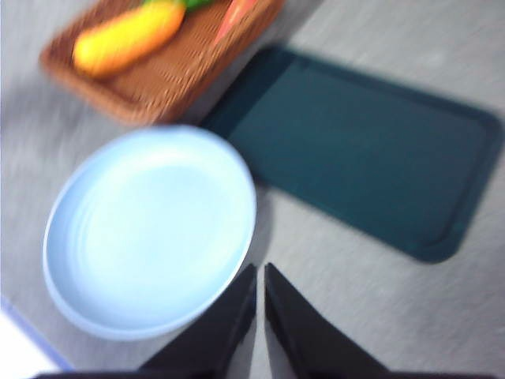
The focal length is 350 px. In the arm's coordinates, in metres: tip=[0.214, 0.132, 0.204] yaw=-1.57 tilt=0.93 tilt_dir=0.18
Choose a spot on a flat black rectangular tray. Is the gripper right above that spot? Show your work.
Flat black rectangular tray: pixel (371, 150)
Spot straight below the gripper: (310, 345)
Gap right in the image ≈ 0.068 m
Gap up in the image ≈ 0.167 m
Image right, in the arm's axes = (cos(yaw), sin(yaw)) = (cos(-1.57), sin(-1.57)) = (0.001, -1.000)
Image up, in the arm's axes = (-sin(yaw), cos(yaw)) = (1.000, 0.001)
Move = gap right × image right + gap up × image up = 0.068 × (0.001, -1.000) + 0.167 × (1.000, 0.001) = (0.167, -0.068) m
Goal = tip + move = (0.214, 0.132) + (0.167, -0.068) = (0.381, 0.064) m
Length of the move = √(0.167² + (-0.068)²) = 0.180 m
Lined up (within 0.02 m)? 0.180 ≥ 0.02, so no
